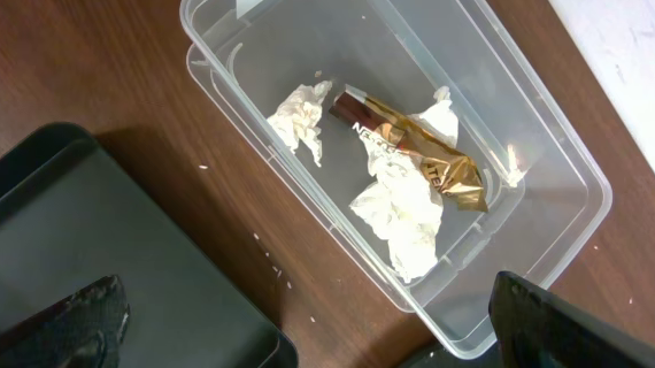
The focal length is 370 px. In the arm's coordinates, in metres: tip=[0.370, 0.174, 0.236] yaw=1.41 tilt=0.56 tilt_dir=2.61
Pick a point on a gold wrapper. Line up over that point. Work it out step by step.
Gold wrapper: at (447, 166)
Spot straight below the gripper: (249, 214)
Gap right in the picture ≈ 0.168 m
Gap up in the picture ≈ 0.045 m
Picture right, in the arm's axes = (cos(yaw), sin(yaw)) = (cos(1.41), sin(1.41)) = (0.160, 0.987)
Picture up, in the arm's axes = (-sin(yaw), cos(yaw)) = (-0.987, 0.160)
Move = gap right · picture right + gap up · picture up = 0.168 · (0.160, 0.987) + 0.045 · (-0.987, 0.160) = (-0.018, 0.173) m
New position = tip + move = (0.370, 0.174) + (-0.018, 0.173) = (0.352, 0.347) m
Length of the move = √((-0.018)² + 0.173²) = 0.174 m
Lined up before moving (within 0.02 m)? 0.174 ≥ 0.02, so no
